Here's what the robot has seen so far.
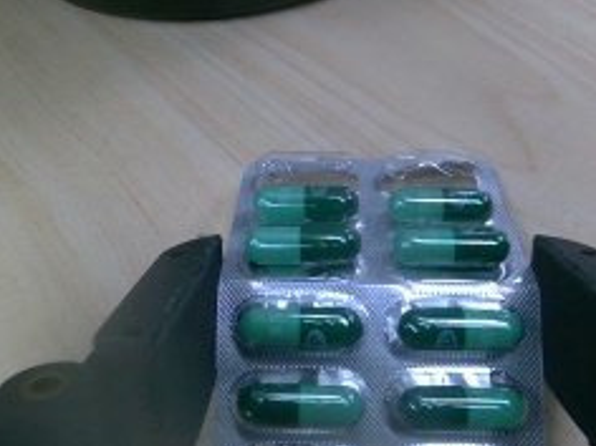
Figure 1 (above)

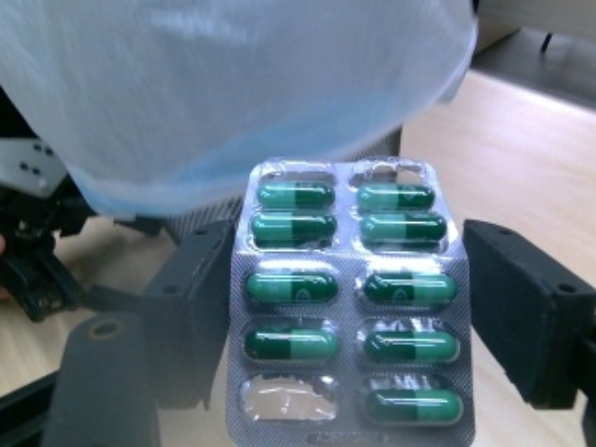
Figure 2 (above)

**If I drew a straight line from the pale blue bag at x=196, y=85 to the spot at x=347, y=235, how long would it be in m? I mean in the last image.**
0.087 metres

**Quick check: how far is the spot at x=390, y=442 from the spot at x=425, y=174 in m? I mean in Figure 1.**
0.052 metres

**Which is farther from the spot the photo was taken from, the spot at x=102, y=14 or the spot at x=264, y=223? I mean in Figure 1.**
the spot at x=102, y=14

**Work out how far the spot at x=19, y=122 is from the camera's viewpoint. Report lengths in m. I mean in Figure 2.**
0.266 metres

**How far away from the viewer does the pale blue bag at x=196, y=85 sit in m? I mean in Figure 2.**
0.143 metres

